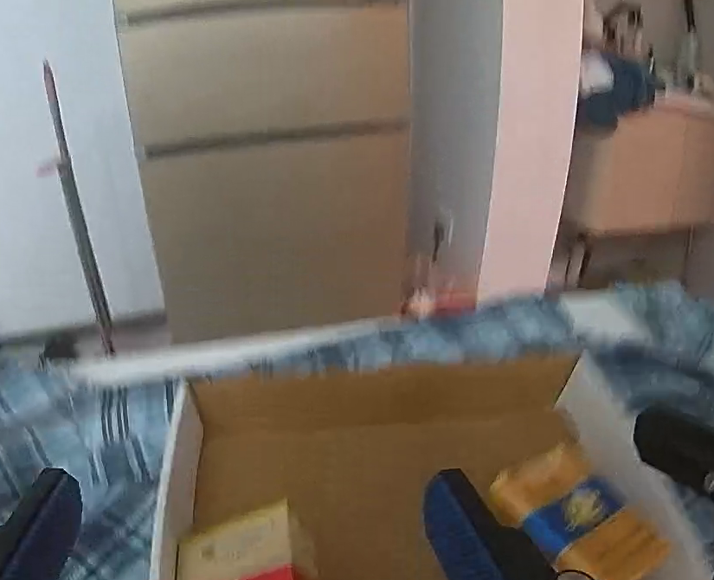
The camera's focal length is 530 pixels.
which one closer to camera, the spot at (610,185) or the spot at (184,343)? the spot at (184,343)
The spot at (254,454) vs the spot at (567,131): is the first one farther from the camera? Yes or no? no
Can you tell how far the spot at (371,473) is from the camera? around 27.5 centimeters
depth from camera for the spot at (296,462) around 27.7 centimeters
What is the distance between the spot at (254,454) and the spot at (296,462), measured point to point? around 2.4 centimeters
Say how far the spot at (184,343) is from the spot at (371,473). around 89.8 centimeters
